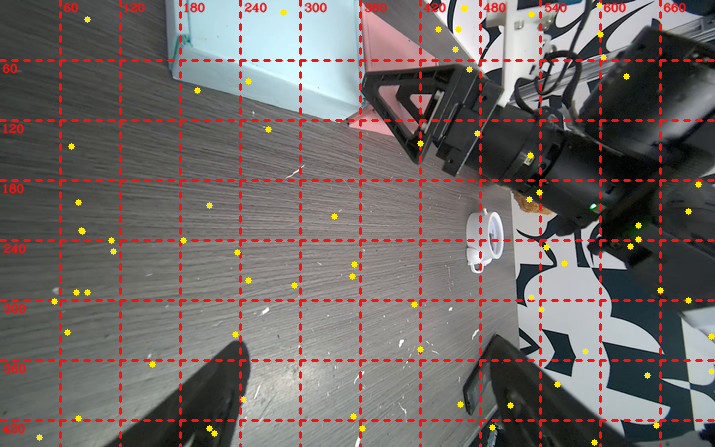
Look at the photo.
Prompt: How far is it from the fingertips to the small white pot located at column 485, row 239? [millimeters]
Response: 427 mm

